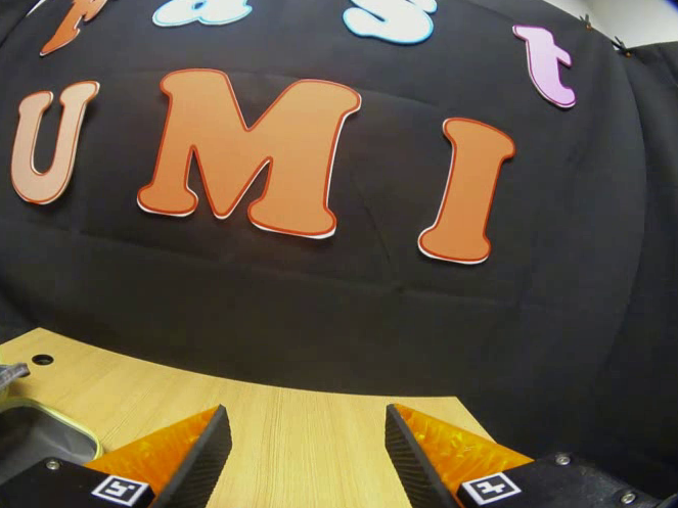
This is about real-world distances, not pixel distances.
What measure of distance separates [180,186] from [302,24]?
40.4cm

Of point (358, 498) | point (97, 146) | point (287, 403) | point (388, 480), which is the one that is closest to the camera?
point (358, 498)

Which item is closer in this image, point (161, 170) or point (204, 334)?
point (161, 170)

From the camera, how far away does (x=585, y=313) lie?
0.615m

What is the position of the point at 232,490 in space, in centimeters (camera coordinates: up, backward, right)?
(-36.9, -32.3, -13.6)

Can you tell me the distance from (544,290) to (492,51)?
563mm

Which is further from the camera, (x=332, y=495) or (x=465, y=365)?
(x=465, y=365)

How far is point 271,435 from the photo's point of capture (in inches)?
18.51

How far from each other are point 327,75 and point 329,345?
21.58 inches

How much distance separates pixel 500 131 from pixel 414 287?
0.368m

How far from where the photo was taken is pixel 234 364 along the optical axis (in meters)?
0.600

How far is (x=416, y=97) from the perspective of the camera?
0.495 m

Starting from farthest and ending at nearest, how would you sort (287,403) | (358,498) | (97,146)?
1. (287,403)
2. (97,146)
3. (358,498)

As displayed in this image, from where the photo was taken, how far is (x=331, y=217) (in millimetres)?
521

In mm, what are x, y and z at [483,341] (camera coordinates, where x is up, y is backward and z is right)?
(-201, -612, 301)

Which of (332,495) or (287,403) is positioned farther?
(287,403)

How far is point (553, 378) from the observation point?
0.651 m

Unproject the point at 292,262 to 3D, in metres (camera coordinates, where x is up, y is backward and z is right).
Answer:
(-0.015, -0.538, -0.076)

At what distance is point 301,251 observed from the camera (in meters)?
0.535

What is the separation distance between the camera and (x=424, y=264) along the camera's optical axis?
0.557m

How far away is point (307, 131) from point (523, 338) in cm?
63.3

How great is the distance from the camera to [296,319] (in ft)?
1.877

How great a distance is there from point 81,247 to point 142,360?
1.002ft
